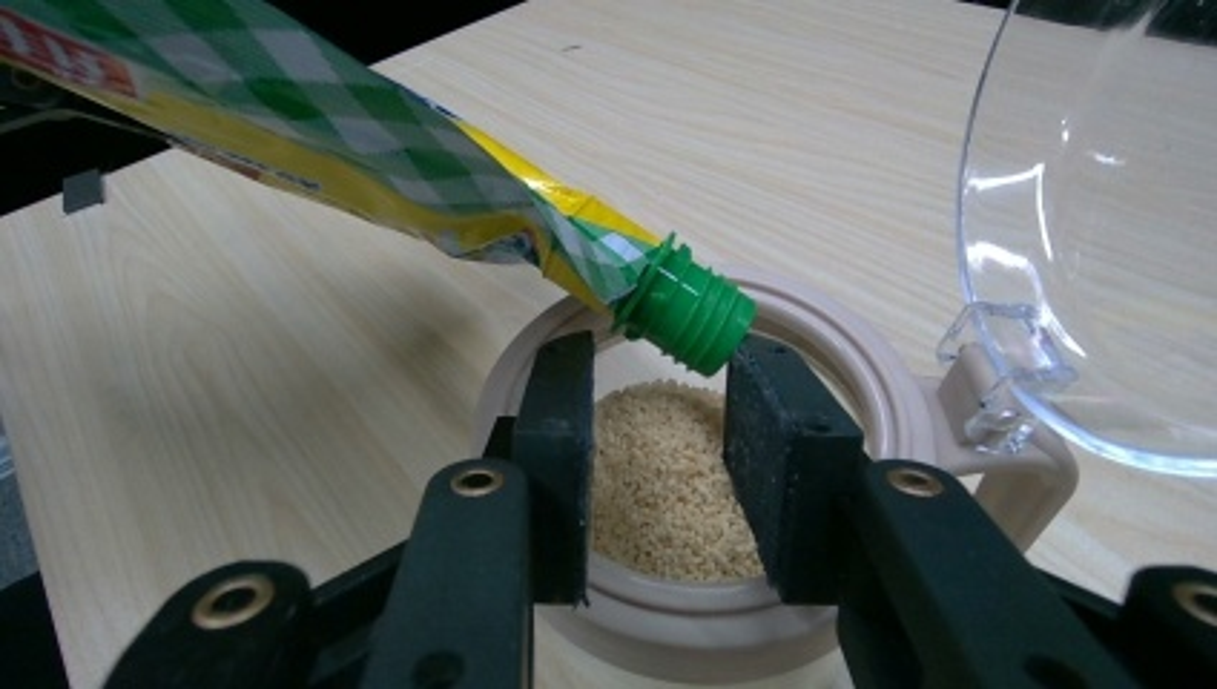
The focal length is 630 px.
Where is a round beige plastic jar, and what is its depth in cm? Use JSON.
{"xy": [876, 388], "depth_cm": 10.8}
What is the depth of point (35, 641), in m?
0.189
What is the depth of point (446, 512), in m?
0.065
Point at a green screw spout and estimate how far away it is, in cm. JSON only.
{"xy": [693, 308], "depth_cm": 9.5}
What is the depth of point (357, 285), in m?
0.288
